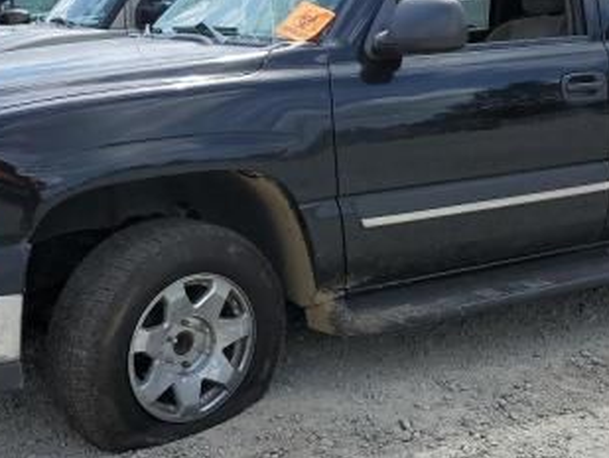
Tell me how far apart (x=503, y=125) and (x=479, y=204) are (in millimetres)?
323

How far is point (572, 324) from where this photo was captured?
4.72 metres

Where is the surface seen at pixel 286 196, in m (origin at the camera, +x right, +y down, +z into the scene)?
(-0.06, -0.12, 3.68)

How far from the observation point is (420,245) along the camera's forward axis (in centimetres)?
393

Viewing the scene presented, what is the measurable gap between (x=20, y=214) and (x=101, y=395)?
2.13 feet

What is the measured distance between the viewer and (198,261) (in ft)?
11.5

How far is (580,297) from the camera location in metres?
5.09

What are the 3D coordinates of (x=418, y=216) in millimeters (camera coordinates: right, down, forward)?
(435, -49, 3881)

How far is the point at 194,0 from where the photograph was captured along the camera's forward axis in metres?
4.64

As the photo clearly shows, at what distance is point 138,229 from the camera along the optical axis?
3.56 m

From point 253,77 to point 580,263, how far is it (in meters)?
1.73

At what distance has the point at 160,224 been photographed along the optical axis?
142 inches

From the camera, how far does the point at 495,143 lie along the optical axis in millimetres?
3986

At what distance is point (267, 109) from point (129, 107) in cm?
48

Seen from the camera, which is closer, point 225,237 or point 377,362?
point 225,237

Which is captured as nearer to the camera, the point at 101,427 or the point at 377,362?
the point at 101,427

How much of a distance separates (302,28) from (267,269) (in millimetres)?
903

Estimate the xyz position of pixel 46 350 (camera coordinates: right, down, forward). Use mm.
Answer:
(-866, 409, 3532)

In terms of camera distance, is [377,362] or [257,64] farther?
[377,362]

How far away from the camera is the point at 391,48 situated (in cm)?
366

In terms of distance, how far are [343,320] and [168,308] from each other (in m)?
0.68
